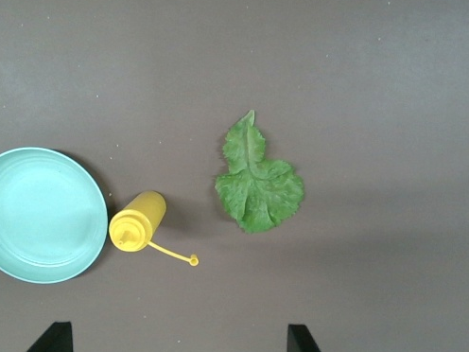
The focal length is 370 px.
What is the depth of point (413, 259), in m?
0.55
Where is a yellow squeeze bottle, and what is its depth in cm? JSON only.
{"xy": [132, 228], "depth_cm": 38.6}
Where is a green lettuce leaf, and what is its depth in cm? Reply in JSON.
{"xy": [260, 192], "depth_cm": 52.4}
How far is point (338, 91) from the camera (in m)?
0.51
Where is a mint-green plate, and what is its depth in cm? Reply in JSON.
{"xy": [38, 219], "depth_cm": 53.5}
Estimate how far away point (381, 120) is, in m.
0.51
